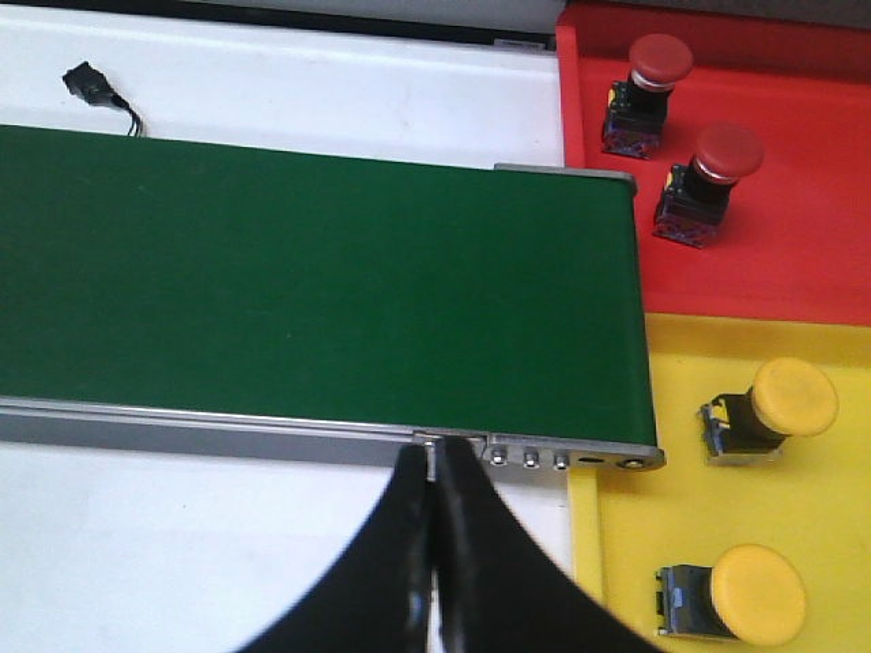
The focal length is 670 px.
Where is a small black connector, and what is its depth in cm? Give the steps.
Pixel: (93, 86)
Edges: (68, 70), (144, 126)
Size in the image = sqrt((144 - 68)^2 + (126 - 70)^2) = 94 px
Physical size ≈ 6.4 cm
Depth = focal length * physical size / size in the image = 670 * 6.4 / 94 = 45.6 cm
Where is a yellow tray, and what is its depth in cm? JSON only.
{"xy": [682, 543], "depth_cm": 34.5}
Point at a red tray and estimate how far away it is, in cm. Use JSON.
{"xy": [790, 191], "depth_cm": 45.9}
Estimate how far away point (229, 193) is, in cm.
34.8
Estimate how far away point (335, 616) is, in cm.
6.6
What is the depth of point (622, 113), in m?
0.43
